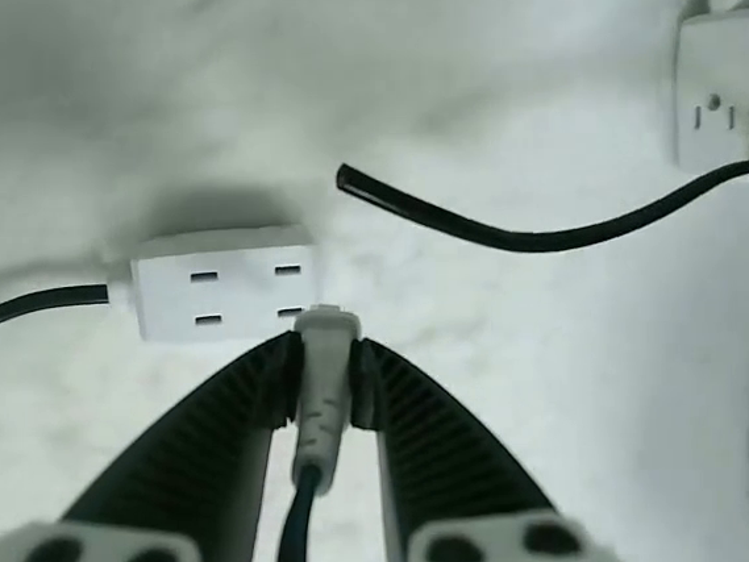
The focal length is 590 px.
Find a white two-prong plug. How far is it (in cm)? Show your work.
Location: (324, 346)
Edge pixels: (299, 400), (350, 401)
Size in pixels = √((350 − 299)² + (401 − 400)²) = 51 px
True size ≈ 1.1 cm
Distance = focal length × true size / size in pixels = 590 × 1.1 / 51 = 12.7 cm
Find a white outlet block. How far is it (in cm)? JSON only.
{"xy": [219, 295], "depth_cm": 15.7}
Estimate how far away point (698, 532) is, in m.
0.254
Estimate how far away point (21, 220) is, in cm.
15.7
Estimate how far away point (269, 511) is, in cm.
19.9
